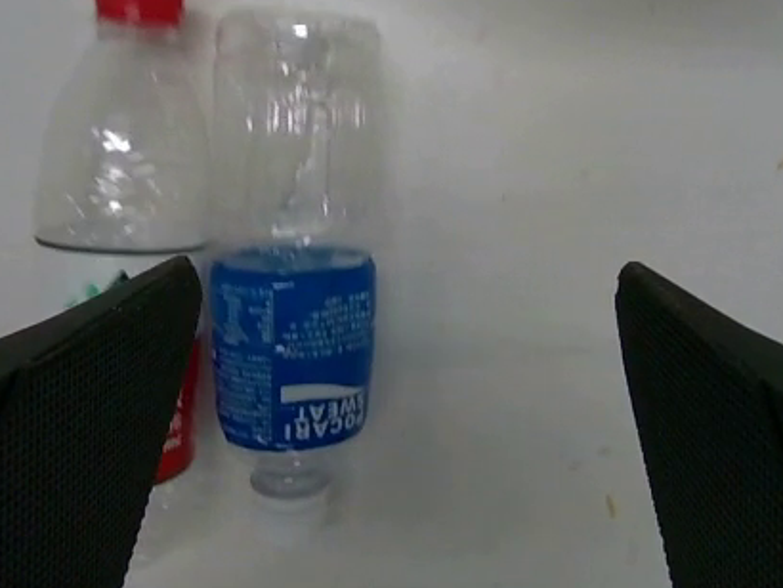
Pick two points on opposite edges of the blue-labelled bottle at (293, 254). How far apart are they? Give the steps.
Physical size ~ 22.0 cm
Edge pixels: (285, 506), (301, 12)
Size in the image = sqrt((301 - 285)**2 + (506 - 12)**2) = 494 px
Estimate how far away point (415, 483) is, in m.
0.344
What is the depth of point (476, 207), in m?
0.334
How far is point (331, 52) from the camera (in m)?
0.322
